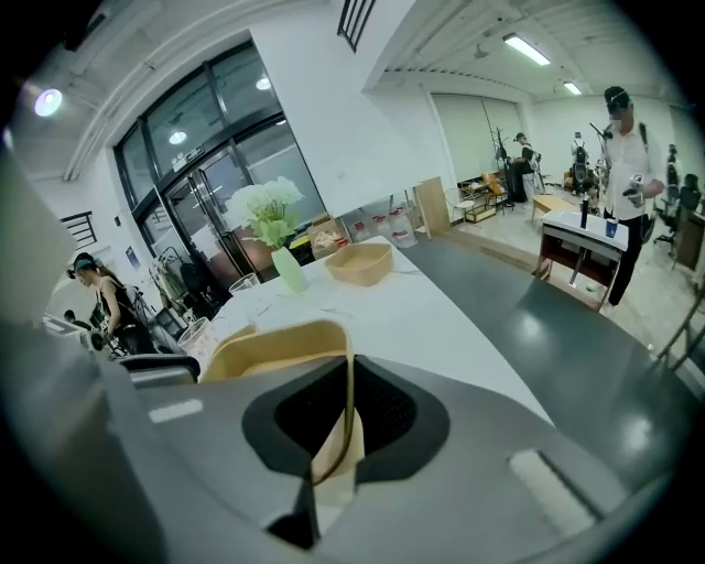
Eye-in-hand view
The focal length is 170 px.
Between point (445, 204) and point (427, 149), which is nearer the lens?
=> Between point (427, 149) and point (445, 204), the one that comes first in depth is point (427, 149).
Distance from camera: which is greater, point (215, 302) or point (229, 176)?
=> Between point (229, 176) and point (215, 302), the one that lies farther from the camera is point (215, 302).
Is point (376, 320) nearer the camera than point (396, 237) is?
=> Yes.
